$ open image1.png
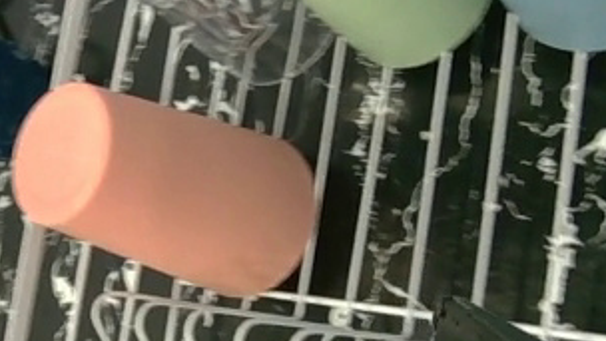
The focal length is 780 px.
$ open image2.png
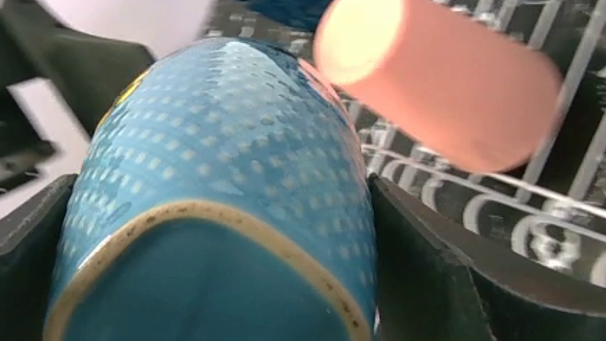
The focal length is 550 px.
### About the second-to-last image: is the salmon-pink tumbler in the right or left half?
left

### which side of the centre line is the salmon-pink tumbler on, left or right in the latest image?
right

